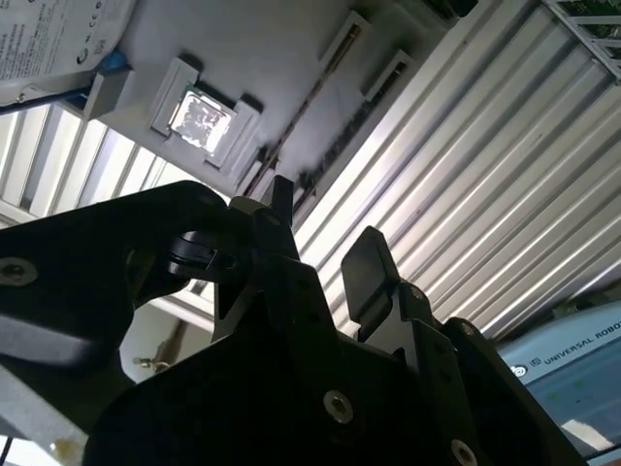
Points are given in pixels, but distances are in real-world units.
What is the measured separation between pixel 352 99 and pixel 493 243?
0.580 feet

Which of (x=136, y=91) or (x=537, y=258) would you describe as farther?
(x=537, y=258)

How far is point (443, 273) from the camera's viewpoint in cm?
34.7

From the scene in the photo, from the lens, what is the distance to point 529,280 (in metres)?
0.349

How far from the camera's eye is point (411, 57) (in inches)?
10.02

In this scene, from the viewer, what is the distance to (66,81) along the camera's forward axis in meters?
0.213

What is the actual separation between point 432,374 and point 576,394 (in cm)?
40.8

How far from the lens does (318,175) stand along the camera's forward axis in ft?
0.958

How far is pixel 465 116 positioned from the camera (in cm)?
27.8

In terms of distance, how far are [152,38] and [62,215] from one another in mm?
212

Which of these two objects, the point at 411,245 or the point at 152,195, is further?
the point at 411,245

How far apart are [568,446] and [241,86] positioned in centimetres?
25.3

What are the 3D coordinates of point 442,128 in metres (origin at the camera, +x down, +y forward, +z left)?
(-0.077, 0.283, -0.098)

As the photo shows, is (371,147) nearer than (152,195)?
No

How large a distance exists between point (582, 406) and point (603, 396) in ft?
0.070

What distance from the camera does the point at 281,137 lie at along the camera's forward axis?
0.277 metres

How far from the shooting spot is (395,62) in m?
0.236

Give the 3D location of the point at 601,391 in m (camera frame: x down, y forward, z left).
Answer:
(0.158, 0.378, -0.290)

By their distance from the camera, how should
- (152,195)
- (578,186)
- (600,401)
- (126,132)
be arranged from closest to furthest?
(152,195)
(126,132)
(578,186)
(600,401)

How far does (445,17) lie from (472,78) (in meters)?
0.072

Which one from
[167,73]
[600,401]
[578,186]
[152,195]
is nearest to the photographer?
[152,195]

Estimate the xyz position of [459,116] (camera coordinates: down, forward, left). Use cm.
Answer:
(-8.5, 27.8, -10.9)

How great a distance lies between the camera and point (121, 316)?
6.7cm
